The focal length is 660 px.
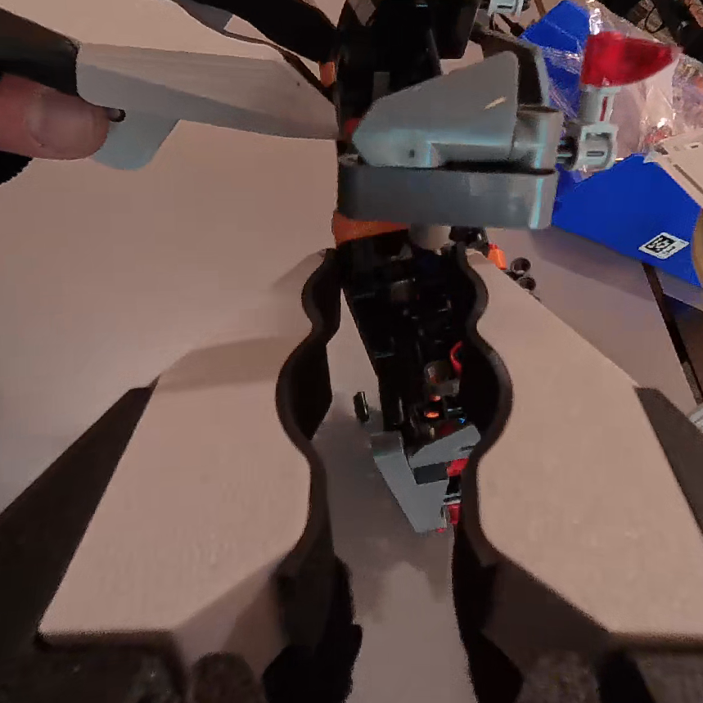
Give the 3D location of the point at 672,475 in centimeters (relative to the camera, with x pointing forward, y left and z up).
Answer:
(7.8, -3.9, -1.5)

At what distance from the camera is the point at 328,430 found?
33.9 centimetres

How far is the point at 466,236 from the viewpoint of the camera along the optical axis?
0.142 metres

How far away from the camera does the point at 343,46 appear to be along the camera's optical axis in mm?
149

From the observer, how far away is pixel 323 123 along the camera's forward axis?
0.538ft

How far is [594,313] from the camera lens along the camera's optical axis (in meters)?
0.542

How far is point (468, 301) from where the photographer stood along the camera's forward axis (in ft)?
0.398

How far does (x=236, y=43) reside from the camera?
0.150 m

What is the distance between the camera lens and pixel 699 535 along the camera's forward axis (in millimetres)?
71

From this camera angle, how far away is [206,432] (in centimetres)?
8.8

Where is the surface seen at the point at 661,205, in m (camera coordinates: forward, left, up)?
(0.552, -0.274, 0.130)

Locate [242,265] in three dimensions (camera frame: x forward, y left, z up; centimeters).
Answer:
(36.3, 5.7, 4.9)
